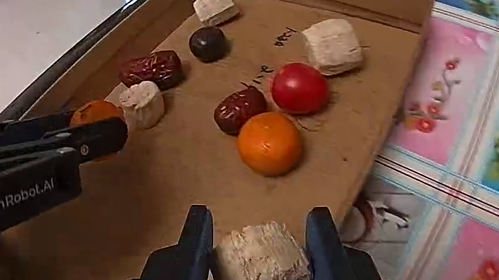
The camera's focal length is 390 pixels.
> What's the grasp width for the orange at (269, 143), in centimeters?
approximately 3.3 centimeters
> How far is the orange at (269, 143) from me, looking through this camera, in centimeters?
approximately 19.4 centimeters
